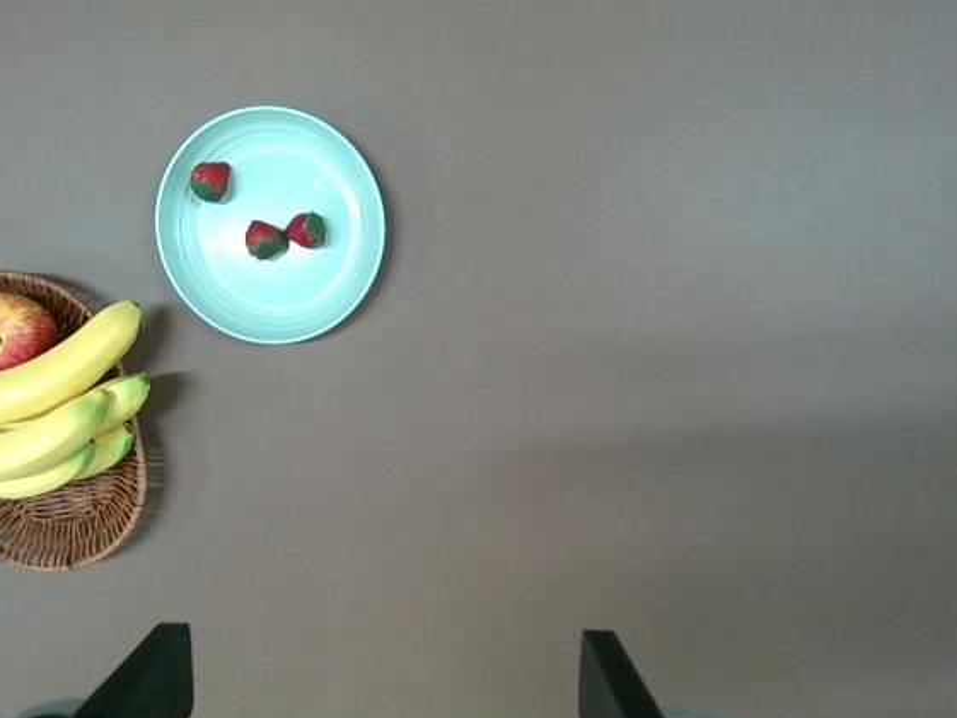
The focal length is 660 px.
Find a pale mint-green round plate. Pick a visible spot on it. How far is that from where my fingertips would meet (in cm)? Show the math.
Where the fingertips would meet: at (386, 666), depth ≈ 16.4 cm
Pale mint-green round plate: at (292, 162), depth ≈ 57.5 cm
Ahead = object depth - fingertip depth = 57.5 - 16.4 = 41.1 cm
Right of the fingertips ≈ -10.8 cm
Down from the fingertips ≈ -28.4 cm
Distance = √(ahead² + right² + down²) = √(41.1² + (-10.8)² + (-28.4)²) = 51.1 cm
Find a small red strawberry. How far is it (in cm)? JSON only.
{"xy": [307, 229], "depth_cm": 56.1}
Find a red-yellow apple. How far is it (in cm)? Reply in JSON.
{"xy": [0, 331], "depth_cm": 54.1}
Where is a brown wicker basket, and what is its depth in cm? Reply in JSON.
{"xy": [60, 529], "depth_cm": 63.7}
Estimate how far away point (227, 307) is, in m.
0.590
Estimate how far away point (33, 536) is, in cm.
63.3
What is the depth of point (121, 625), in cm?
67.0
